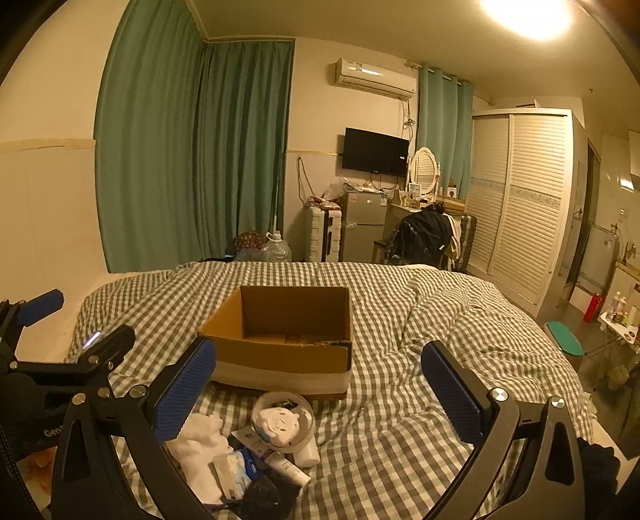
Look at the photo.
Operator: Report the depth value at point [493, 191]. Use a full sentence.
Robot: Point [493, 191] is at a depth of 2.25 m.
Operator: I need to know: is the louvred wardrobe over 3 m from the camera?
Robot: no
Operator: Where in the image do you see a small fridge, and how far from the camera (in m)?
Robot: [362, 224], 2.25 m
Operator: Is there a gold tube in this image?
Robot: no
